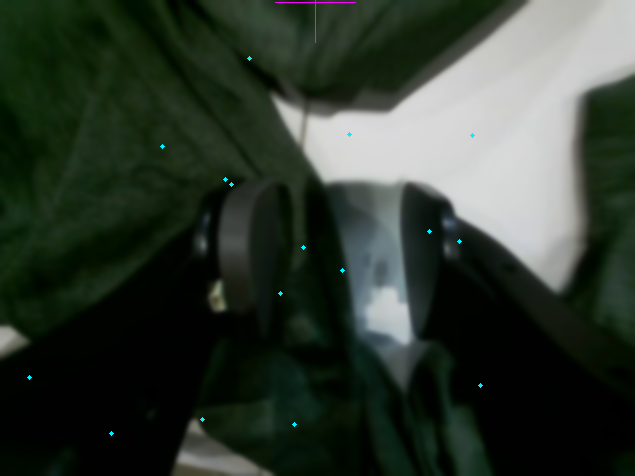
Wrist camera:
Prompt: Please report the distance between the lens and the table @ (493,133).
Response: 120 mm

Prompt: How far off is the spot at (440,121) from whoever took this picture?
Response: 121 mm

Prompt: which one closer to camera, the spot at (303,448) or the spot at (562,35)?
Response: The spot at (562,35)

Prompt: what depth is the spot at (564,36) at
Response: 109 mm

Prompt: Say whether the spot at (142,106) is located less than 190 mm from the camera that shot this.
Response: Yes

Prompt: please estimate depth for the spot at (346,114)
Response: 123 mm

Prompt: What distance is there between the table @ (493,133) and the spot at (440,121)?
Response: 19 mm

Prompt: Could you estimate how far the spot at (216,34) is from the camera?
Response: 121 mm

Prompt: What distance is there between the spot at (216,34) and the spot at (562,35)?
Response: 111 mm

